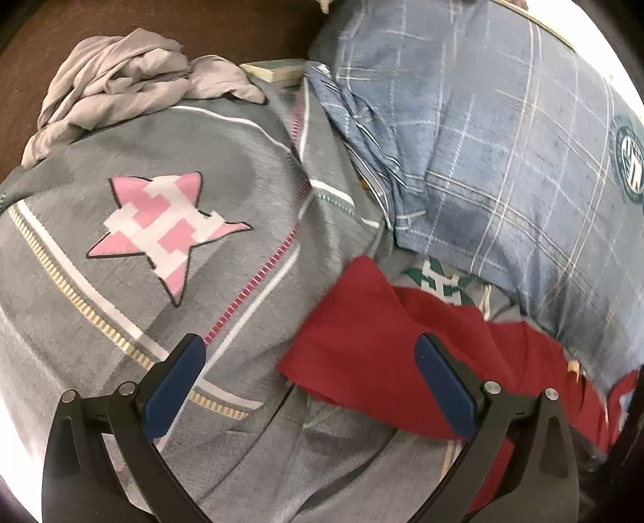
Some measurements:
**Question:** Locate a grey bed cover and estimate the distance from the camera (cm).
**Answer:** (x=121, y=302), 10.8cm

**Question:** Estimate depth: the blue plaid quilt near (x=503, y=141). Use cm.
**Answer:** 21.4cm.

